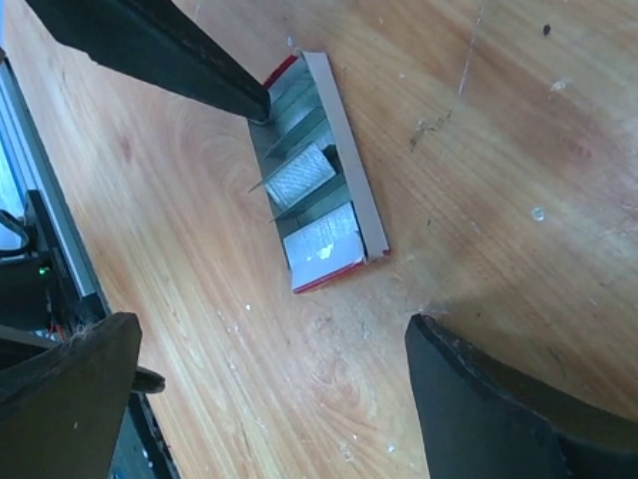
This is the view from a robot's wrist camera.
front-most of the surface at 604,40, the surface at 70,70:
The surface at 604,40.
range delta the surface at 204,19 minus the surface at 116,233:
-11 centimeters.
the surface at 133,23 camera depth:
15 centimeters.
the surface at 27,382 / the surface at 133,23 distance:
10 centimeters.
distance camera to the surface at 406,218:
15 centimeters.
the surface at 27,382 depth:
9 centimeters.
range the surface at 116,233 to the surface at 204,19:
16 centimeters.
